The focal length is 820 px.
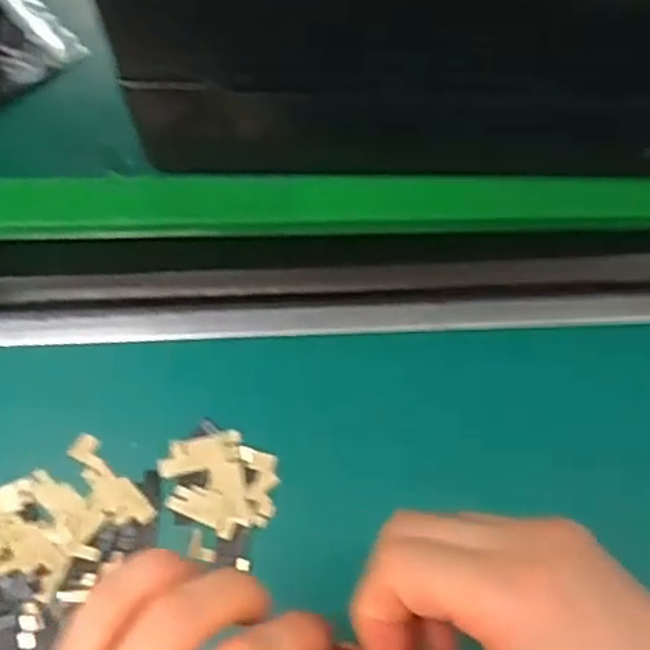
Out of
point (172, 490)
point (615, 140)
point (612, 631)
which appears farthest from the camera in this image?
point (172, 490)

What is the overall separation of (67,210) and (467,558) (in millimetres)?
226

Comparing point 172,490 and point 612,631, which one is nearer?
point 612,631

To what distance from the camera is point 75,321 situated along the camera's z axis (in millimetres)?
450

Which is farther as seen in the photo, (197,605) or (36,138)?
(36,138)

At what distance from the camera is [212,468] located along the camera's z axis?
41.0cm

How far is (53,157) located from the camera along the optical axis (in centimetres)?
35.8

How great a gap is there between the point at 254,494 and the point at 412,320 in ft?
0.418

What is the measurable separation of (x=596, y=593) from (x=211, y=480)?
22.8cm

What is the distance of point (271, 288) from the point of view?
44.9 centimetres

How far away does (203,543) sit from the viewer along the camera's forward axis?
0.392 meters

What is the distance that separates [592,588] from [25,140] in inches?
11.43

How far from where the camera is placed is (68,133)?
14.25 inches

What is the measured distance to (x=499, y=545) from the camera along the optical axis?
22.7cm

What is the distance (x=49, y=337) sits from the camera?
44.8 cm

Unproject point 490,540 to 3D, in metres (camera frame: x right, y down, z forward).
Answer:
(0.046, 0.060, 0.229)

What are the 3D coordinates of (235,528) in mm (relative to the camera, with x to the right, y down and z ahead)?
(-43, 99, 400)

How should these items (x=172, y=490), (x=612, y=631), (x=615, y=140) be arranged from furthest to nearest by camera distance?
(x=172, y=490) > (x=615, y=140) > (x=612, y=631)

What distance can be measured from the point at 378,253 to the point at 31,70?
18.5 centimetres

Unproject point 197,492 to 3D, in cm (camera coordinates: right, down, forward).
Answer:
(-6.2, 8.3, 40.4)

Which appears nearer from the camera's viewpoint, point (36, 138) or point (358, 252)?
point (36, 138)

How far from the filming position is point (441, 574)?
0.226m

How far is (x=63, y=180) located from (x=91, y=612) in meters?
0.201
